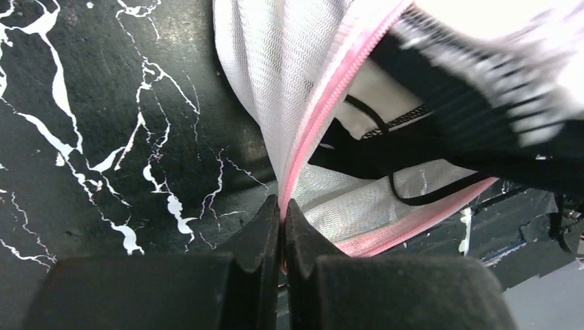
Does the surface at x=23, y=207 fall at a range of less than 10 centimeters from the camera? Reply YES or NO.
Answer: NO
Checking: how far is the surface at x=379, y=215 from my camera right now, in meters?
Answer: ~0.157 meters
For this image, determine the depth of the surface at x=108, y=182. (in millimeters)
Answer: ~173 millimeters
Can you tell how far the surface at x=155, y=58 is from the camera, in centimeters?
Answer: ~16.5 centimeters
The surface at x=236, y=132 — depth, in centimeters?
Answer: ~19.0 centimeters
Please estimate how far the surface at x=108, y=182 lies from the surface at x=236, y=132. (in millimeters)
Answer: ~81 millimeters
